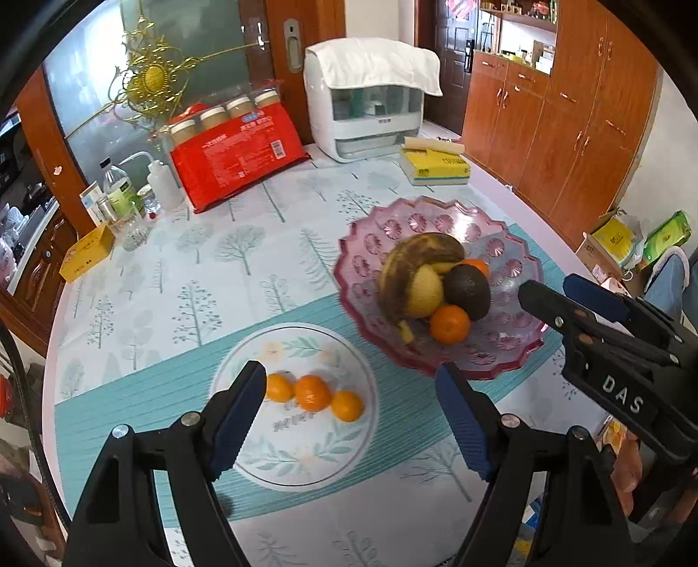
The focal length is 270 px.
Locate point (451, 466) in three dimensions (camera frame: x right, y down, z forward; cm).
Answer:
(11.2, 18.4, 23.0)

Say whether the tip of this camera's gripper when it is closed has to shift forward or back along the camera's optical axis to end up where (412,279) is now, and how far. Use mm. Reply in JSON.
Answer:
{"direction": "forward", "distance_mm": 144}

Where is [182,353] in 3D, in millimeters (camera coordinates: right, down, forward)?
(-229, 81, 316)

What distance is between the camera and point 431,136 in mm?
2397

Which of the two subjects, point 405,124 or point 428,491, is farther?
point 405,124

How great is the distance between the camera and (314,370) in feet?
0.997

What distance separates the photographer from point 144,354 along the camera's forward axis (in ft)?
1.030

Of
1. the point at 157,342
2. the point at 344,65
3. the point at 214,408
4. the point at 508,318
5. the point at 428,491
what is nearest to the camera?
the point at 214,408

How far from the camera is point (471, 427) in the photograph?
0.075m

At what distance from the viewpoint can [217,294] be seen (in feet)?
1.225

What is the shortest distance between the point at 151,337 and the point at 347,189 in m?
0.450

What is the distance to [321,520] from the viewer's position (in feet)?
0.668

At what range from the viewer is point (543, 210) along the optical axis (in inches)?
58.10

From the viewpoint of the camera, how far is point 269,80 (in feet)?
1.643

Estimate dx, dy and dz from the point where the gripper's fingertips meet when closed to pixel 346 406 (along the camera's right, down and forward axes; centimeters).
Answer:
(-0.1, 7.6, 12.2)

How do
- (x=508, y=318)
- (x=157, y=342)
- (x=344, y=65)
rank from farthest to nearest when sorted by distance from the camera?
(x=344, y=65), (x=157, y=342), (x=508, y=318)

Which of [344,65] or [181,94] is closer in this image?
[344,65]

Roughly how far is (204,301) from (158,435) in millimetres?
343

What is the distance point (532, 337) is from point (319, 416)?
0.251 metres

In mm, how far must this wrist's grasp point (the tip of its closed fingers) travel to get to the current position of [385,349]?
121

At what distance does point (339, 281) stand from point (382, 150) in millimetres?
462

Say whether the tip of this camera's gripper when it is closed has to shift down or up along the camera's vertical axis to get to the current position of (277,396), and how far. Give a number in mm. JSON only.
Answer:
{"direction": "down", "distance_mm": 73}

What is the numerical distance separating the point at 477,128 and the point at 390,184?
190.8 cm

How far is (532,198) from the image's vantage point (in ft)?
5.036

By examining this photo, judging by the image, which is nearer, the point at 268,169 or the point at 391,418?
the point at 391,418

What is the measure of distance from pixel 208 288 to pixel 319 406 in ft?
0.842

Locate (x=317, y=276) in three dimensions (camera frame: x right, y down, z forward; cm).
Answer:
(-4.3, -2.8, 38.5)
